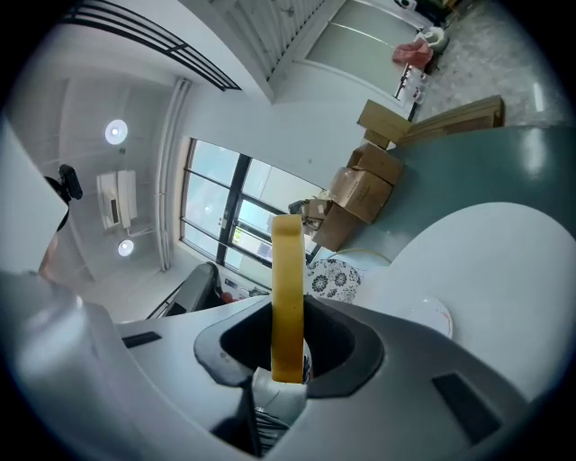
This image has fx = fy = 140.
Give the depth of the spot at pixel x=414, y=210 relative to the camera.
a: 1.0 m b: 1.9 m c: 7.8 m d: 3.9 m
a
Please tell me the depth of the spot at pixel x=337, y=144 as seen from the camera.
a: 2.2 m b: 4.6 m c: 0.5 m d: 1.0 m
a
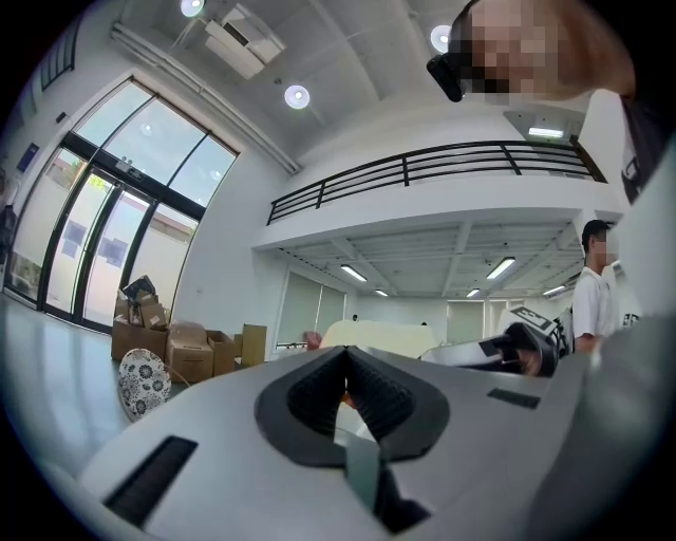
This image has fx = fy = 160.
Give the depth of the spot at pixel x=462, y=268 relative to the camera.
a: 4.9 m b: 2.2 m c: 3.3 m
c
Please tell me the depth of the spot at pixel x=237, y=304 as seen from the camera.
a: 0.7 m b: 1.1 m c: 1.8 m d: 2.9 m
d
